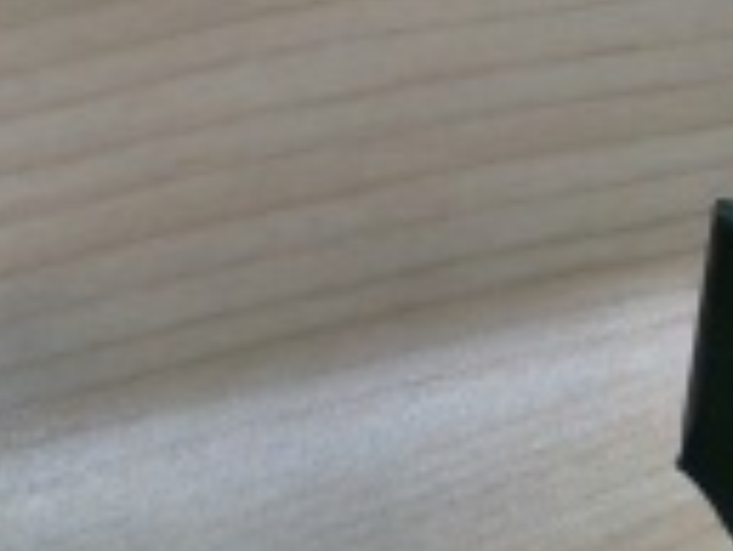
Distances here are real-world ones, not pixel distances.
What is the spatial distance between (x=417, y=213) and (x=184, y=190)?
0.091 ft

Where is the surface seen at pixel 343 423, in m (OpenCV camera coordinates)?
(-0.003, 0.016, 0.133)

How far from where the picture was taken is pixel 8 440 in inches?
4.84

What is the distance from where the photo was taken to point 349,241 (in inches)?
5.69

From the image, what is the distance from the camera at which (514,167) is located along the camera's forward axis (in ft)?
0.51

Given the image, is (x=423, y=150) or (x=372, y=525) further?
(x=423, y=150)

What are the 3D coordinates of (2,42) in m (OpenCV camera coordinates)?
(-0.045, -0.029, 0.148)

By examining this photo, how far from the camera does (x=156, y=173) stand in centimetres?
14.4

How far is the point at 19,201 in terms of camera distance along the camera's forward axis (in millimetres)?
137

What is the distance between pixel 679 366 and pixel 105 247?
6.6 cm

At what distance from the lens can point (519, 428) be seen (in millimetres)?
137

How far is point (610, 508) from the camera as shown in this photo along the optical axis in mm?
135

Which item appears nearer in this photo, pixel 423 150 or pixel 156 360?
pixel 156 360

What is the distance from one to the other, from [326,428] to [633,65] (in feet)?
0.23

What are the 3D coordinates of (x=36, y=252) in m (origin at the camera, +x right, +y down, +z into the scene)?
(-0.037, -0.003, 0.134)

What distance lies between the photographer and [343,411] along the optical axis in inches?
5.25

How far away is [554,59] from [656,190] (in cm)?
2.2

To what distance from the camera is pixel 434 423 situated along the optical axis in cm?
13.5

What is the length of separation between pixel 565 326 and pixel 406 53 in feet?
0.14
